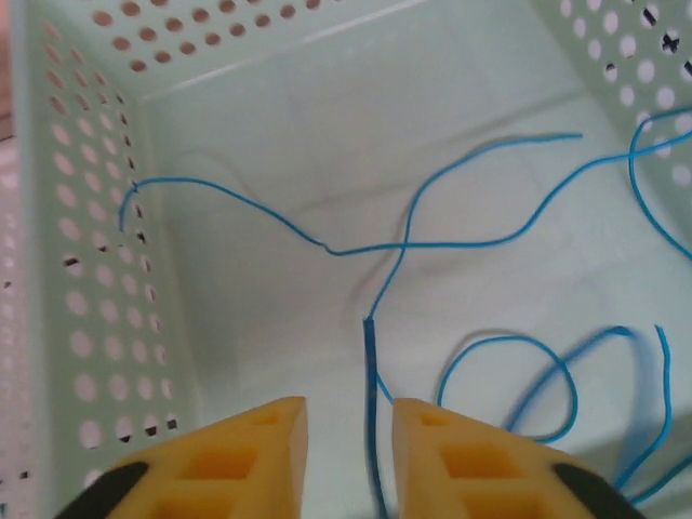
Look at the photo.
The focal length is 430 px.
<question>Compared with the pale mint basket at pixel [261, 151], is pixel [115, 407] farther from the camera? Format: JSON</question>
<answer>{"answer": false}</answer>
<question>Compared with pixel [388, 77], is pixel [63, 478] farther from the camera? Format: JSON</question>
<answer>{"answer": false}</answer>
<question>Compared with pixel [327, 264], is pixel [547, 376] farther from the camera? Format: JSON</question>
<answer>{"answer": false}</answer>
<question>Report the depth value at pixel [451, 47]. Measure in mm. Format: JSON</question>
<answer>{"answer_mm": 236}</answer>
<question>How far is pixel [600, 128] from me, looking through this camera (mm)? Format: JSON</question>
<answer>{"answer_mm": 210}</answer>
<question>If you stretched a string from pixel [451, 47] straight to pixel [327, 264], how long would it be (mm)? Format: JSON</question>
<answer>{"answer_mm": 141}</answer>
